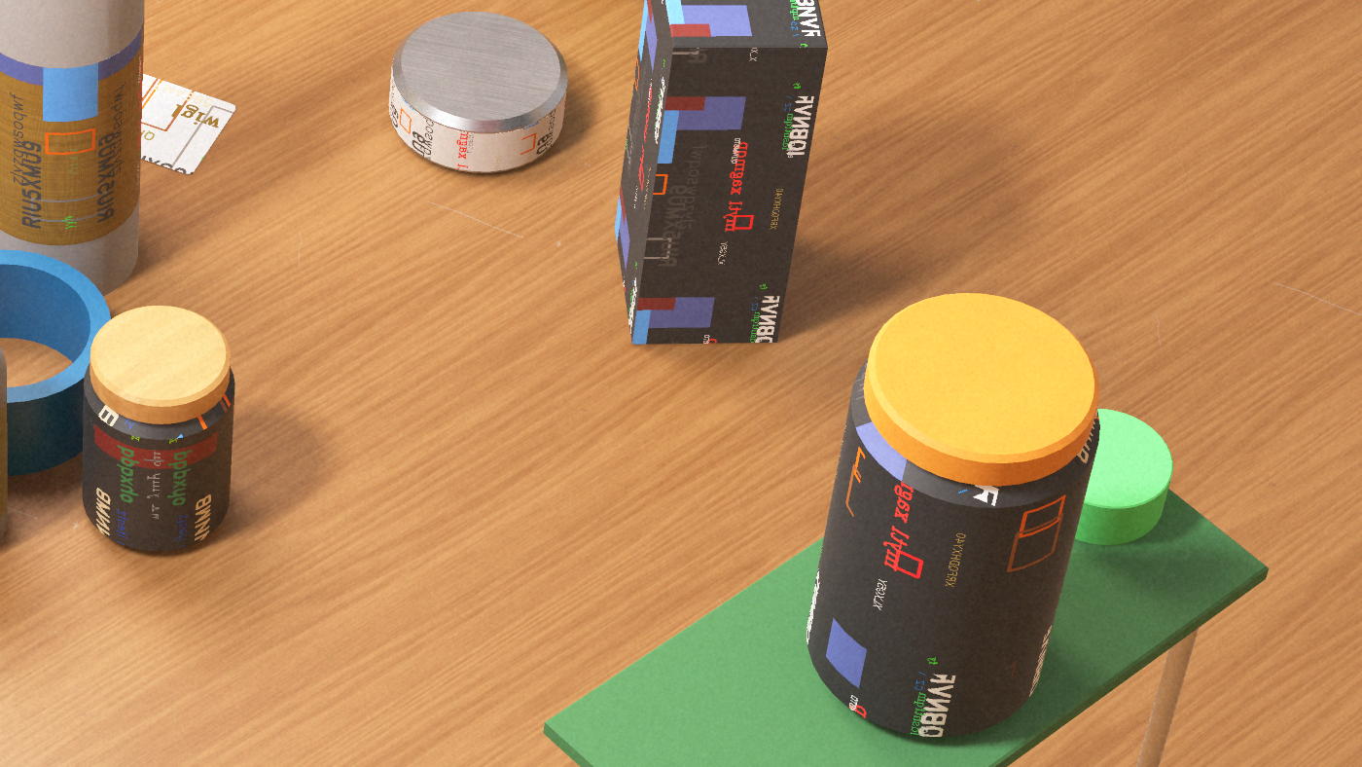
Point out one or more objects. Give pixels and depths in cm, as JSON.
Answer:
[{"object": "can", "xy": [478, 91], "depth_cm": 218.8}]

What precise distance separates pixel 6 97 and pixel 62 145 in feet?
0.111

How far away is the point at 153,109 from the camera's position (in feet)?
7.237

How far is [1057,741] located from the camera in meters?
1.994

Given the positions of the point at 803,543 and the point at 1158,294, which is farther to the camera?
the point at 1158,294

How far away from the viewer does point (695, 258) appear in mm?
2094

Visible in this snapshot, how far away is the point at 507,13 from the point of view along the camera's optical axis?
7.483ft

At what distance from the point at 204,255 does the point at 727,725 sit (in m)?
0.640

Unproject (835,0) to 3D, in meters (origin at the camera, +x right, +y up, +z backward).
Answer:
(0.078, 0.194, -2.313)

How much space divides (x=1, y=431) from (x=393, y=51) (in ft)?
1.237

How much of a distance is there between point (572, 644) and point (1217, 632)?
0.291 metres

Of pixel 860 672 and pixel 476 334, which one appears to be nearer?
pixel 860 672

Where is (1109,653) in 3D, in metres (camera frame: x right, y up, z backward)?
(0.152, -0.096, -1.617)

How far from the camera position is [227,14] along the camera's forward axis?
7.411ft

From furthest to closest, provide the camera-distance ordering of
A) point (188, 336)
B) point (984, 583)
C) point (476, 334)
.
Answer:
point (476, 334)
point (188, 336)
point (984, 583)

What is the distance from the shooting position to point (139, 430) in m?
1.954

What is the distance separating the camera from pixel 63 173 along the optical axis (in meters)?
2.049

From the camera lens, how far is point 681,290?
2.109 metres
